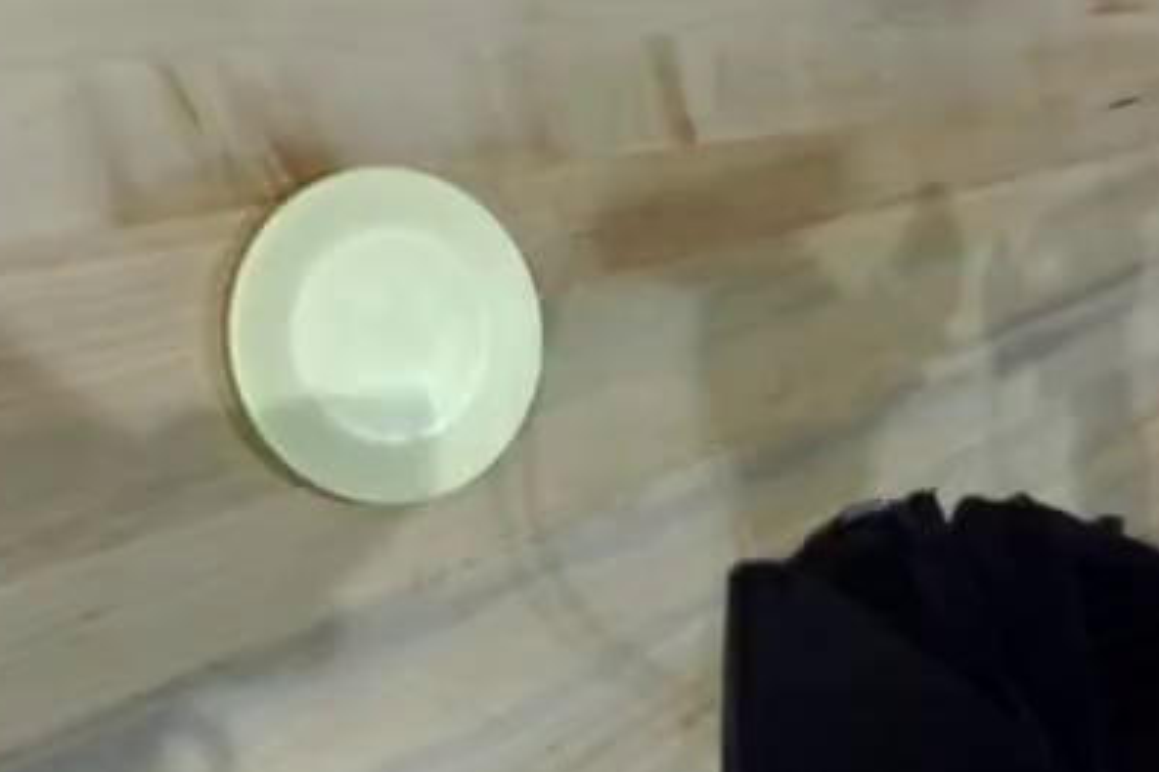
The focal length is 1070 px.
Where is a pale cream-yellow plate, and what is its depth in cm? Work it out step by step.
Location: (385, 336)
Edges: (382, 168), (382, 503)
Apparent span = 503 - 168 = 335 px
Actual span ≈ 11.5 cm
Depth = focal length × actual span / apparent span = 1070 × 11.5 / 335 = 36.7 cm
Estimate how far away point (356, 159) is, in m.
0.362
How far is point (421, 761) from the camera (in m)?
0.394
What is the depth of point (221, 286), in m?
0.335
